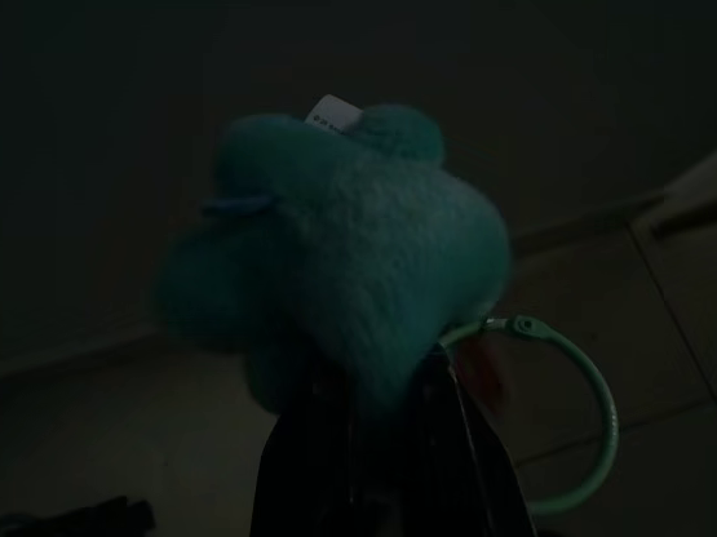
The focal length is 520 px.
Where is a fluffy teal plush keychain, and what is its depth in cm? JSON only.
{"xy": [342, 248], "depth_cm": 8.5}
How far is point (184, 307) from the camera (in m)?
0.104
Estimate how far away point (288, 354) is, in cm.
10.3
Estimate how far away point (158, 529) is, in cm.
63.0
